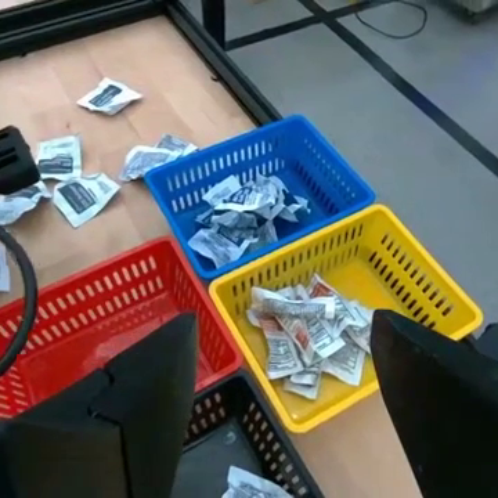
1. How far forward of the tool tip is the black tray near <235, 436>, along the tool axis, in centimetres? Round it. Digits only.
14
2. How far forward of the tool tip is the yellow tray near <365, 253>, along the tool axis, in centimetres? Round it. Digits only.
25
3. How far forward of the tool tip is the white packet near <82, 194>, along the tool axis, in centimetres? Round it. Digits only.
31
4. How far forward of the tool tip is the red tray near <104, 306>, along the tool axis, in centimetres? Round it. Digits only.
21
5. left/right + up/down from the gripper's centerline to the black tray near <235, 436>
I need it in centimetres. Round it.
left: 1, then down: 17
